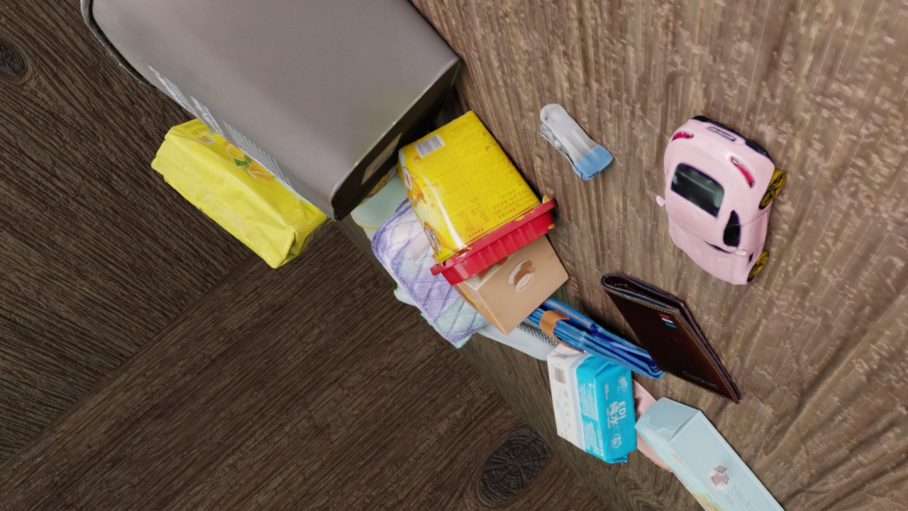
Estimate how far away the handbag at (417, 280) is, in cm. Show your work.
Endpoints: (386, 220), (466, 341)
Actual size ≈ 17.2 cm
Apparent size = √((466 − 386)² + (341 − 220)²) = 145 px
Focal length ≈ 650 px
Depth = focal length × actual size / apparent size = 650 × 17.2 / 145 = 77.1 cm
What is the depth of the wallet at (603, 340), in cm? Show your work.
Endpoints: (537, 308), (660, 377)
Actual size ≈ 14.5 cm
Apparent size = √((660 − 537)² + (377 − 308)²) = 141 px
Depth = focal length × actual size / apparent size = 650 × 14.5 / 141 = 66.8 cm
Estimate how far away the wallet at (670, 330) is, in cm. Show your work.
Endpoints: (601, 278), (738, 402)
Actual size ≈ 15.7 cm
Apparent size = √((738 − 601)² + (402 − 278)²) = 185 px
Depth = focal length × actual size / apparent size = 650 × 15.7 / 185 = 55.2 cm
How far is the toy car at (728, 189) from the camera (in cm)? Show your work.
Endpoints: (736, 131), (704, 270)
Actual size ≈ 7.4 cm
Apparent size = √((736 − 704)² + (270 − 131)²) = 143 px
Depth = focal length × actual size / apparent size = 650 × 7.4 / 143 = 33.6 cm
